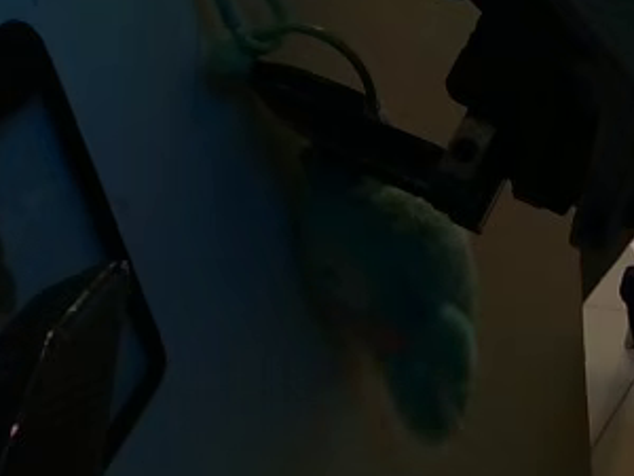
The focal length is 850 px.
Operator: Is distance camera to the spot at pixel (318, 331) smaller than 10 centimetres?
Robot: No.
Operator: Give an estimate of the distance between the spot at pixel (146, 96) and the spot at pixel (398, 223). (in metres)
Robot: Approx. 0.084 metres.
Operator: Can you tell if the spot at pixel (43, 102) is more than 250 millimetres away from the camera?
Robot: No.
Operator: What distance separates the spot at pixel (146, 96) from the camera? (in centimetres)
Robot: Approx. 22.3 centimetres.
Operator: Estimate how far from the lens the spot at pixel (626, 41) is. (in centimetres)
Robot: Approx. 15.5 centimetres.
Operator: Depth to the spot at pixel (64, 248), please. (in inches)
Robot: Approx. 7.8 inches.
